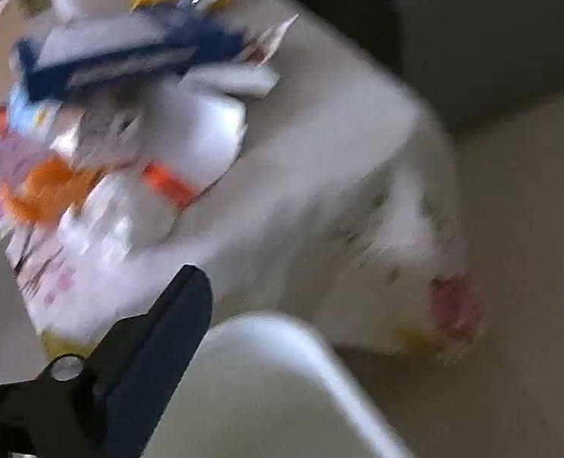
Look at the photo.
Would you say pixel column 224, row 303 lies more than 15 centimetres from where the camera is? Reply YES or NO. YES.
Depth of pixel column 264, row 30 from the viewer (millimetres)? 374 millimetres.
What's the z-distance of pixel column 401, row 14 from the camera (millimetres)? 438 millimetres.
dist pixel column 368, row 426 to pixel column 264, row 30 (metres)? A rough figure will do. 0.31 metres.
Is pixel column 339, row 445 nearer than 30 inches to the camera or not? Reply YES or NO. YES.
